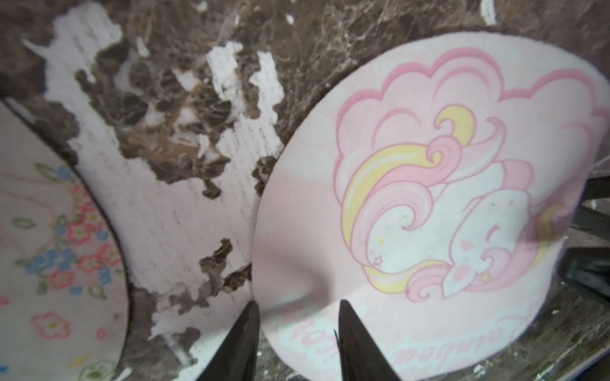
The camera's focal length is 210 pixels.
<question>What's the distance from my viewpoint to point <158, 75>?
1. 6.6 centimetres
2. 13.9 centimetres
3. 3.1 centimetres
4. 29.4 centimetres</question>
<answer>1</answer>
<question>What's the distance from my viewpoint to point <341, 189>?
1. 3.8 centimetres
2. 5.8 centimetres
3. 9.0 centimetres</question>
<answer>3</answer>
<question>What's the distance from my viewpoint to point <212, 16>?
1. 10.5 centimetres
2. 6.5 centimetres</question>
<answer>2</answer>
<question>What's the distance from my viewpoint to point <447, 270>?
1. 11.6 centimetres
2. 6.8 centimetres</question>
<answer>1</answer>
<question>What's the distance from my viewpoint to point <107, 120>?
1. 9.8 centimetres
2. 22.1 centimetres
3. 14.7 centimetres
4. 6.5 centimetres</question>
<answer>4</answer>
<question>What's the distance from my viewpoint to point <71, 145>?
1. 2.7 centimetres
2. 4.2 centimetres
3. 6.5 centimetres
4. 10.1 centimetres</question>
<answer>3</answer>
